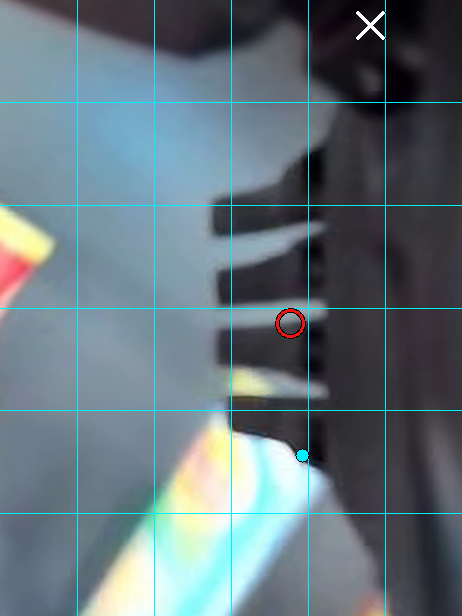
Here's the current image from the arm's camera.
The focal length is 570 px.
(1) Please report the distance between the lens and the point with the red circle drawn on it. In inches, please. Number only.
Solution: 4.5
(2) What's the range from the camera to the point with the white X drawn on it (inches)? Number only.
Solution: 2.5
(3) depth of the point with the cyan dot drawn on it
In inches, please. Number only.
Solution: 4.1
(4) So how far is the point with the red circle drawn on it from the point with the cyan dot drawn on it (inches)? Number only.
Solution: 1.0
